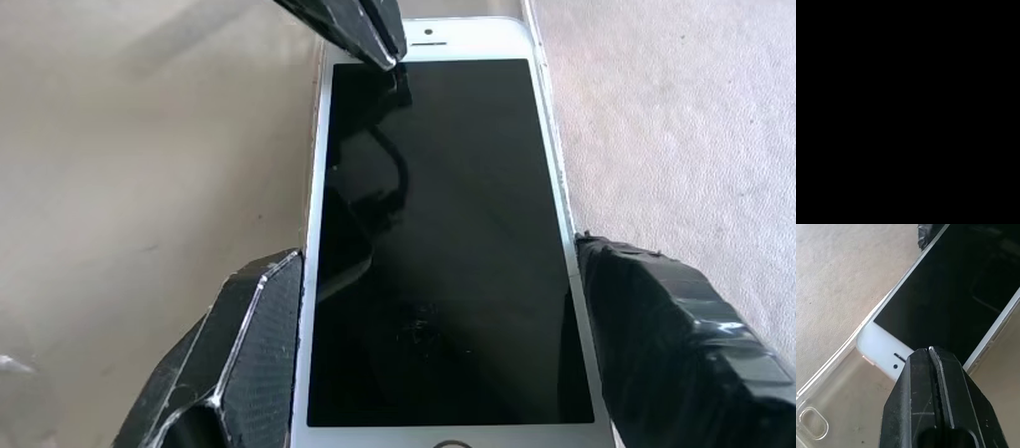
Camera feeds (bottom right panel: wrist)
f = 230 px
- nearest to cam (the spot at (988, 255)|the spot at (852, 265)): the spot at (988, 255)
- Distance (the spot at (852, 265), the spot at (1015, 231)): 9.6 centimetres
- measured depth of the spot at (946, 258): 11.8 centimetres
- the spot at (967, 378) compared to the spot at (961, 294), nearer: the spot at (967, 378)
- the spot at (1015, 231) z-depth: 11.2 centimetres
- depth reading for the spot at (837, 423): 11.0 centimetres
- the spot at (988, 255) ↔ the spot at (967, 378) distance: 7.1 centimetres
